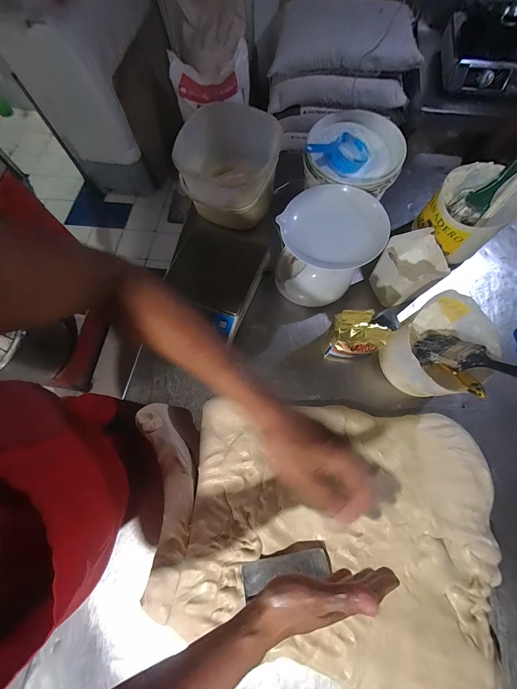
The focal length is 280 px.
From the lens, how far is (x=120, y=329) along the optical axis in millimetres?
1451

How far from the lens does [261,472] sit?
1.701 feet

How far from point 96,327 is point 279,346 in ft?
3.670

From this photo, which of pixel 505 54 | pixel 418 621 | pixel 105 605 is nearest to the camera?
pixel 418 621

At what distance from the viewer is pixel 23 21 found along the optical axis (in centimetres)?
119.3

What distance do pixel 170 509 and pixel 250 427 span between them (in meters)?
0.206

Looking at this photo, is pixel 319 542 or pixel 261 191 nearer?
pixel 319 542

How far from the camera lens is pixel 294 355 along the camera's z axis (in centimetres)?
62.2

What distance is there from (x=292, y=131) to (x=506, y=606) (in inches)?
78.79

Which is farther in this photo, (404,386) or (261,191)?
(261,191)

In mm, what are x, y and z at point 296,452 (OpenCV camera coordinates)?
(39, 112, 288)

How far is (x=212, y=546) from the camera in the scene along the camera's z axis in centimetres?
48.5

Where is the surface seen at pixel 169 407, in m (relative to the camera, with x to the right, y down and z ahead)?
(-0.190, 0.136, 0.596)

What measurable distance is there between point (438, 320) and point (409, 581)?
47.1cm

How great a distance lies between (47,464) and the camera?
10.58 inches

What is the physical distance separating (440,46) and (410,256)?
1520 millimetres

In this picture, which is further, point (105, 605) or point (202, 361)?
point (105, 605)

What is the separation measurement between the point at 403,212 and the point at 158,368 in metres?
0.737

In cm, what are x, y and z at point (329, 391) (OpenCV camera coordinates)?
(16.2, 10.8, 63.9)

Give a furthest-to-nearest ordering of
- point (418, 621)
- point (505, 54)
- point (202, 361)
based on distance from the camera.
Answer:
point (505, 54), point (418, 621), point (202, 361)

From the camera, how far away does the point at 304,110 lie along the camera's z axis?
1483 mm

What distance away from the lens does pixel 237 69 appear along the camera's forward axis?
1.305 metres

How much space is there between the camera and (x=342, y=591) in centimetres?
28.7
